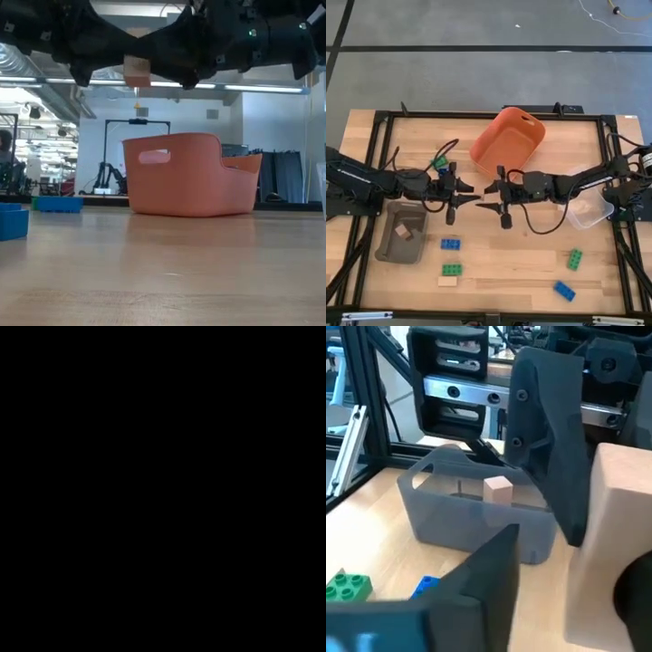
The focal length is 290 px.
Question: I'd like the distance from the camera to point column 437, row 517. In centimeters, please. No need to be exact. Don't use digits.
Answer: Thirty-five centimetres.

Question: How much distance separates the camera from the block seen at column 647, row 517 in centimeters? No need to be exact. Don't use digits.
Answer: Seven centimetres.

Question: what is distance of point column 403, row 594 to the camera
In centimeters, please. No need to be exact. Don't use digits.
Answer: Thirty-one centimetres.

